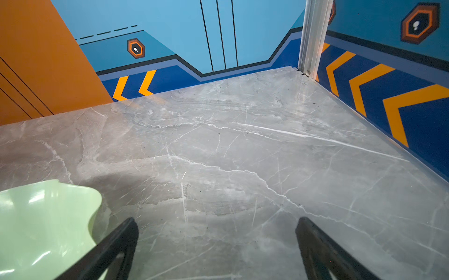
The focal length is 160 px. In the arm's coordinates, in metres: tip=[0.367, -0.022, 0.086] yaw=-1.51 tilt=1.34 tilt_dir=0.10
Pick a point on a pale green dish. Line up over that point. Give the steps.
Pale green dish: pixel (47, 210)
Where the gripper would land: (231, 263)
Error right in the image ≈ -0.194 m
Error up in the image ≈ 0.044 m
Image right, in the arm's axes = (cos(yaw), sin(yaw)) = (cos(-1.51), sin(-1.51)) = (0.061, -0.998)
Image up, in the arm's axes = (-sin(yaw), cos(yaw)) = (0.998, 0.061)
Move = error right * image right + error up * image up = -0.194 * (0.061, -0.998) + 0.044 * (0.998, 0.061) = (0.032, 0.196) m
Target = tip + move = (0.367, -0.022) + (0.032, 0.196) = (0.399, 0.174) m
Length of the move = sqrt(0.032^2 + 0.196^2) = 0.199 m
Lined up before moving (within 0.02 m)? 0.199 >= 0.02, so no
